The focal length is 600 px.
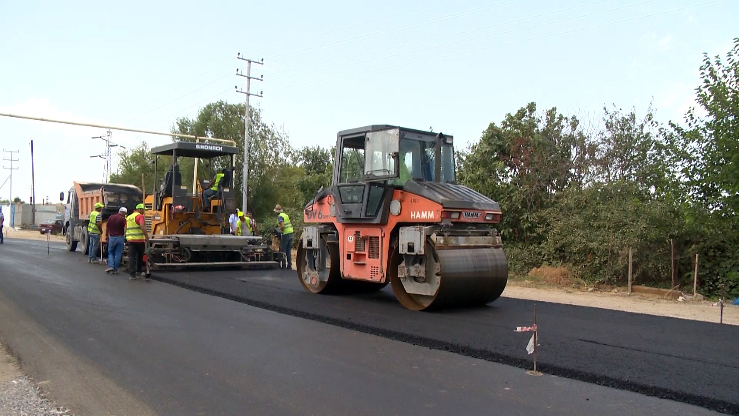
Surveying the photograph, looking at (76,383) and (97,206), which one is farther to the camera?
(97,206)

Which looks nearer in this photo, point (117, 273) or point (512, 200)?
point (117, 273)

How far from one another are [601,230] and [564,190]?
218 cm

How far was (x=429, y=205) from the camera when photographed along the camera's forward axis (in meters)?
7.79

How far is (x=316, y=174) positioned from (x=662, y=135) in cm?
1490

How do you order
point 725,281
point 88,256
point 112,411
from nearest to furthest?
1. point 112,411
2. point 725,281
3. point 88,256

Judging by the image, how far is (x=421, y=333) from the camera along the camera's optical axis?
6422mm

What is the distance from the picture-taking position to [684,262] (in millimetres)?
12031

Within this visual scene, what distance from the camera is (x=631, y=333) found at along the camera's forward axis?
21.3 feet

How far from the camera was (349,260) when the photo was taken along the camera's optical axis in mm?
8914

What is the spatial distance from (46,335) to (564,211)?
11.7 m

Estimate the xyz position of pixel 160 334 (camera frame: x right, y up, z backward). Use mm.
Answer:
(-2300, -1393, -6609)

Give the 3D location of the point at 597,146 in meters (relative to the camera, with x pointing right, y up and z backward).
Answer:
(6.06, 1.63, -15.91)

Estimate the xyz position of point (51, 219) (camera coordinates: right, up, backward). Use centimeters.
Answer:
(-2267, -81, -4275)

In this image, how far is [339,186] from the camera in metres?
9.02

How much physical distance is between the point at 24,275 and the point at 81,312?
202 inches

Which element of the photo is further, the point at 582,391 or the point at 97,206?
the point at 97,206

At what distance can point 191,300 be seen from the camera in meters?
9.05

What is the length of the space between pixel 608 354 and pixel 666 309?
5157mm

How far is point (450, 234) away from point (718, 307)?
18.4ft

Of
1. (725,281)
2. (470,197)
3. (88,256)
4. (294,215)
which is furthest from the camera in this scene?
(294,215)

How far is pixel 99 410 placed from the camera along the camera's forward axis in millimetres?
4250

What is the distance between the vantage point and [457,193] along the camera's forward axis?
807 centimetres
